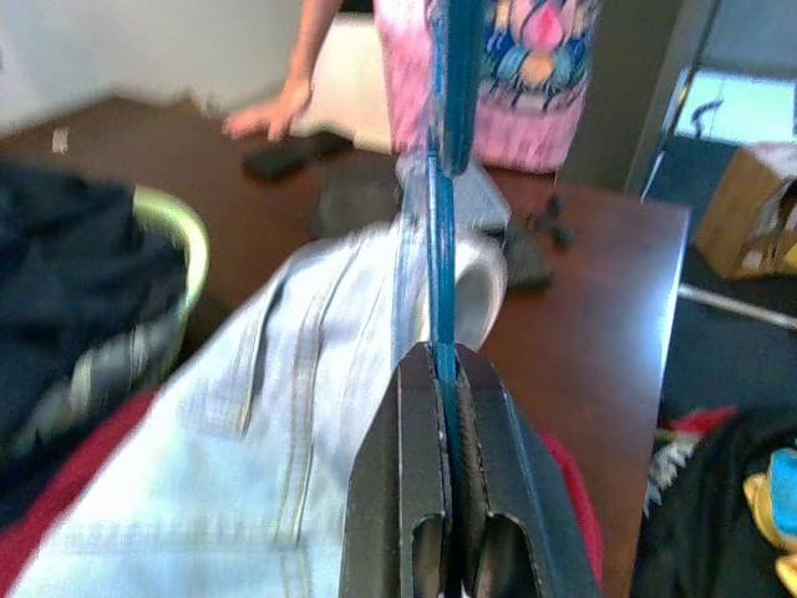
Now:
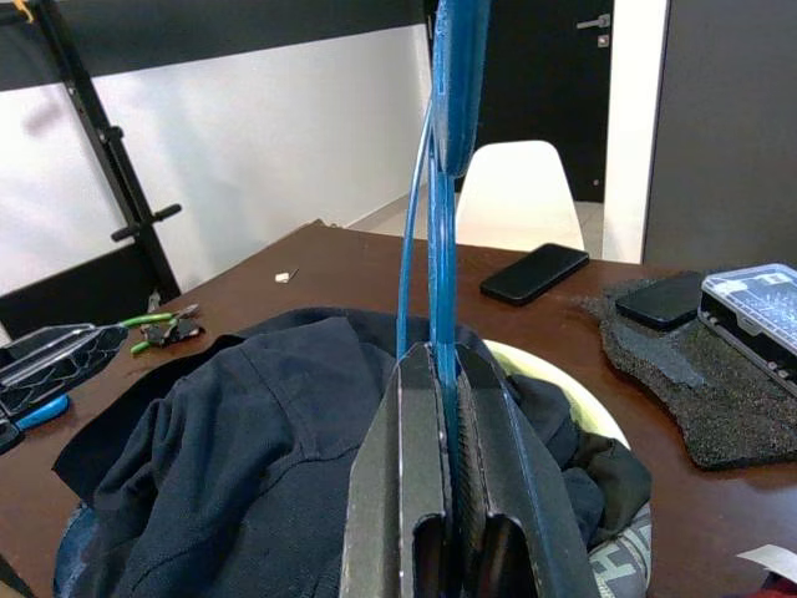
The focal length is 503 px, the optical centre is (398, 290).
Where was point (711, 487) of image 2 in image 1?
hidden
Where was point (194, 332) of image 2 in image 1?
out of view
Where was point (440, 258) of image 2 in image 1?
moved
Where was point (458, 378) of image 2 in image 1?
on the gripper
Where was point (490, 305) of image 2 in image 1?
[244, 180]
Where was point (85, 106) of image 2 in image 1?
out of view
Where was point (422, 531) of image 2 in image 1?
on the gripper
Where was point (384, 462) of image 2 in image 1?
on the gripper
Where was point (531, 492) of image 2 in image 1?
on the gripper
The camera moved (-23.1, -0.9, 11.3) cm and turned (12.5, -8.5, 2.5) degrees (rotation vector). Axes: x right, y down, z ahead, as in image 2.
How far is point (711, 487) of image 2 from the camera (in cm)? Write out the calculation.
In image 1: hidden, so can't triangulate
Depth ≈ 34.8 cm
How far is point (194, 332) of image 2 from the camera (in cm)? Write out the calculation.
In image 1: out of view, so can't triangulate
Depth ≈ 72.6 cm
